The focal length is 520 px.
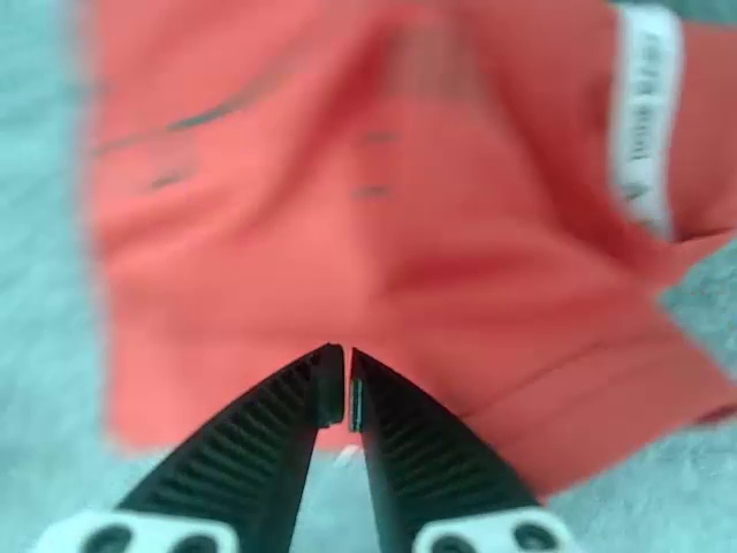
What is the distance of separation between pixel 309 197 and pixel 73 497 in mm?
188

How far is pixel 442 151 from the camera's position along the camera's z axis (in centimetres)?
13.2

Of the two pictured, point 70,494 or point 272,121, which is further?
point 70,494

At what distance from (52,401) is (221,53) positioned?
15.3 centimetres

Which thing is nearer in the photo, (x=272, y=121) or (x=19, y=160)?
(x=272, y=121)

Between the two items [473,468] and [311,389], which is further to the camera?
[311,389]

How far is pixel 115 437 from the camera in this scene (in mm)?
208

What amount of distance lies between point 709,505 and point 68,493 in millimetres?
276

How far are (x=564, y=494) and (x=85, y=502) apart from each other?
0.21 meters

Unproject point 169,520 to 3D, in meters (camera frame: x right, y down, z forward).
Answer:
(-0.030, 0.035, 0.074)

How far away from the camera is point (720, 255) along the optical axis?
0.16 meters

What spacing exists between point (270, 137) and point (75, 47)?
0.184ft

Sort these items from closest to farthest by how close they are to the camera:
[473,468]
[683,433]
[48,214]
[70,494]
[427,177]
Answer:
1. [473,468]
2. [427,177]
3. [48,214]
4. [683,433]
5. [70,494]

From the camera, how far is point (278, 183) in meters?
0.14

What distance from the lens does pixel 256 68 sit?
0.13 m

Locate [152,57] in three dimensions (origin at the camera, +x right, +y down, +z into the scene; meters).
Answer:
(-0.055, -0.053, 0.126)

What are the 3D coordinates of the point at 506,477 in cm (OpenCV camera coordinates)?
(2.1, 3.4, 8.7)

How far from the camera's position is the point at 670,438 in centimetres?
19.8

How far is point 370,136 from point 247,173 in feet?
0.11

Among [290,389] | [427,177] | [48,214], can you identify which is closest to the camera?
[290,389]

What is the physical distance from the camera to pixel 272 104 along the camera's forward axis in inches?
5.03

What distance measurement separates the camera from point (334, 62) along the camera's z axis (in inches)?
4.83

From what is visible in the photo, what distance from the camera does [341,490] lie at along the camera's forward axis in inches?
8.62
